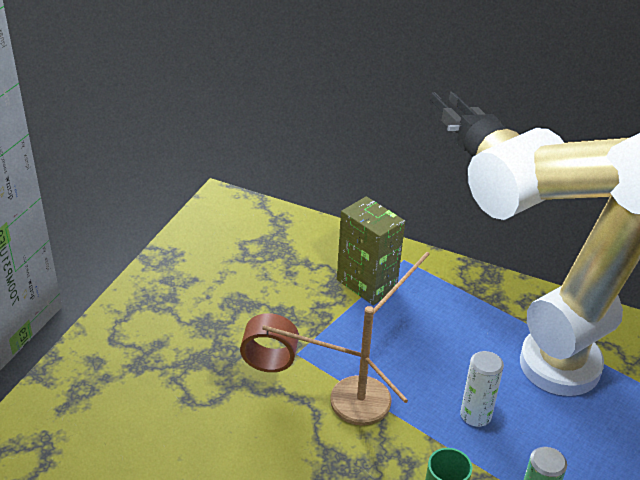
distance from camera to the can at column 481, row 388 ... 1.5 m
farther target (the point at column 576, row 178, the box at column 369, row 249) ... the box at column 369, row 249
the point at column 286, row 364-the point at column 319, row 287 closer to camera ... the point at column 286, row 364
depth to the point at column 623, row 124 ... 3.5 m
